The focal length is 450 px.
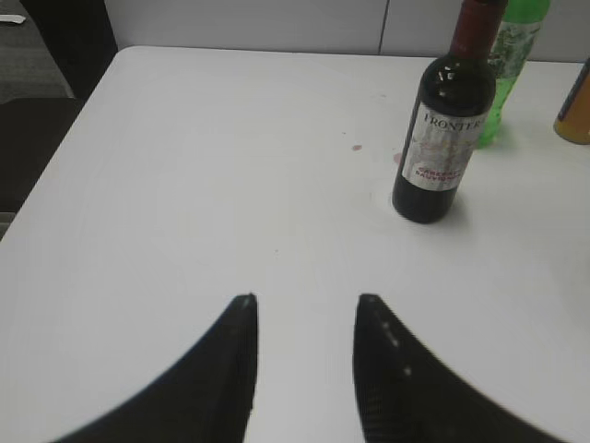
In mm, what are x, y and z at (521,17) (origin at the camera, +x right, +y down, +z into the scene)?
(207, -177, 423)

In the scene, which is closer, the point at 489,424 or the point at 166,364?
the point at 489,424

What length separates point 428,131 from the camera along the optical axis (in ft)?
1.233

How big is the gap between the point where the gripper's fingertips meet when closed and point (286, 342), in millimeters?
256

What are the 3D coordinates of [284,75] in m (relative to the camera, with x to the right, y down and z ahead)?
(-0.019, -0.191, 0.651)

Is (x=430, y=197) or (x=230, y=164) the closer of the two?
(x=430, y=197)

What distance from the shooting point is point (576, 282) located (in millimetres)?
409

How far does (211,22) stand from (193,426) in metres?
0.687

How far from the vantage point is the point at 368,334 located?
10.0 centimetres

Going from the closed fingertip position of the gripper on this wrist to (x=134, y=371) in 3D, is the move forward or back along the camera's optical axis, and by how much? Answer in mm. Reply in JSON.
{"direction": "forward", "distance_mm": 227}

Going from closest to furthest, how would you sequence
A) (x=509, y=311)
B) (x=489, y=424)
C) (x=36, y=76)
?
(x=489, y=424) → (x=509, y=311) → (x=36, y=76)

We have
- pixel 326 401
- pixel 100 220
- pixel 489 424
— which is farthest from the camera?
pixel 100 220

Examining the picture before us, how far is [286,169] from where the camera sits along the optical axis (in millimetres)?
510

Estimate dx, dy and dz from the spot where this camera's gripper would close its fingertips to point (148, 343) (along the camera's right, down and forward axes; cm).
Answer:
(-12.1, 7.6, 24.3)

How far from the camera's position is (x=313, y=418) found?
0.324 meters

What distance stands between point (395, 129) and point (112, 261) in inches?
14.14

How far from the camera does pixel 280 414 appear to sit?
12.84 inches

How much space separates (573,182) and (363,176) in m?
0.232

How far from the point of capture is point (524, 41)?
438 mm

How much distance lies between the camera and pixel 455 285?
404 millimetres

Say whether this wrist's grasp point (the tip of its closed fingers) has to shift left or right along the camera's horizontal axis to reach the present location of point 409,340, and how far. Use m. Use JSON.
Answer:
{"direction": "right", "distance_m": 0.021}

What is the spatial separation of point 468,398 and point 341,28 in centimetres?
66.8

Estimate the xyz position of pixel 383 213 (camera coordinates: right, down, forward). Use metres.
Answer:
(0.089, 0.006, 0.465)

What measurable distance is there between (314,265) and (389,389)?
13.19 inches

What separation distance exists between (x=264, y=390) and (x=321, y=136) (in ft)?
1.037

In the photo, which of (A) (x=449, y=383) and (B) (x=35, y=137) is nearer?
(A) (x=449, y=383)

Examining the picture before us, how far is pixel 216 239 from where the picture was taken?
0.438 metres
